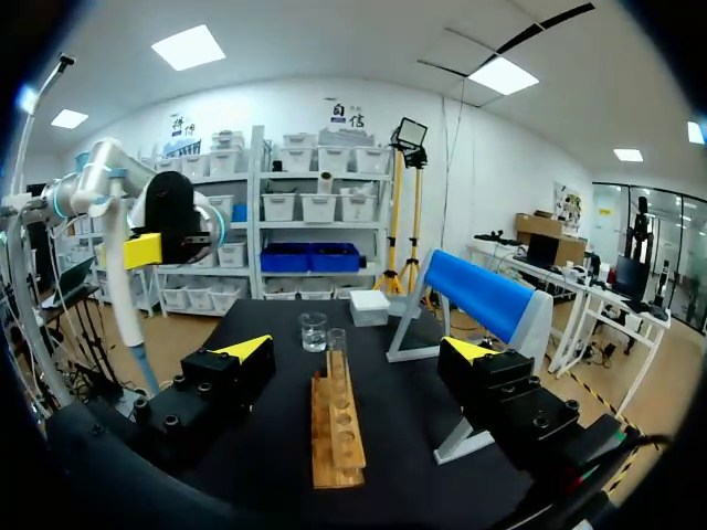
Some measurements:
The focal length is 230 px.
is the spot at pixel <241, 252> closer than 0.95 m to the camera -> no
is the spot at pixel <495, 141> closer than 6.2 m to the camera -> yes
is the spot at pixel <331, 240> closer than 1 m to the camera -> no
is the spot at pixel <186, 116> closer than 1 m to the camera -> no
